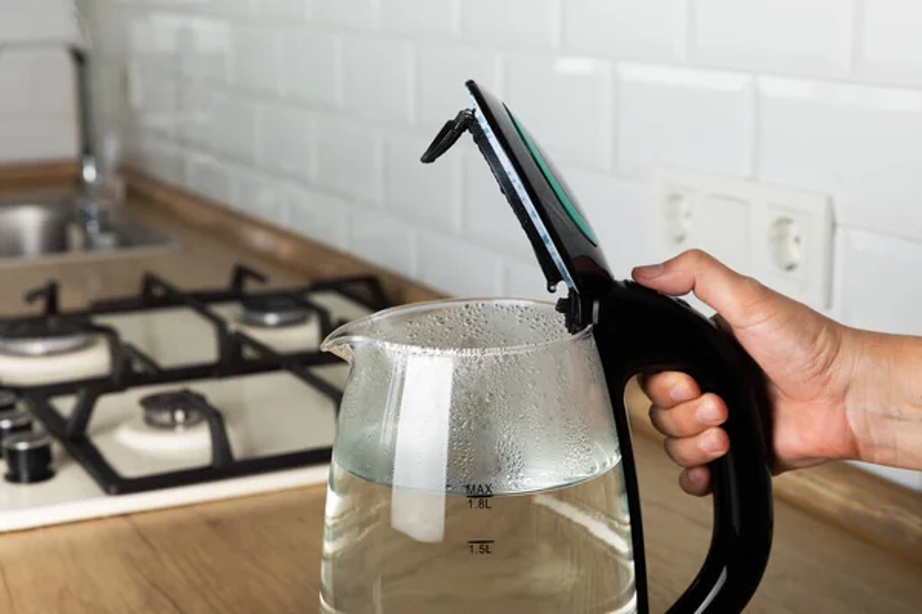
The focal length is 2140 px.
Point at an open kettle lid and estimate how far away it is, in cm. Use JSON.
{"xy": [532, 194], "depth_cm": 100.8}
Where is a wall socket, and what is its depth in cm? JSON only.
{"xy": [750, 229], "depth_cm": 140.6}
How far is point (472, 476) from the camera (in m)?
0.985
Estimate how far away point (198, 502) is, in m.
1.389
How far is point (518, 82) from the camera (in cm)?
168.3
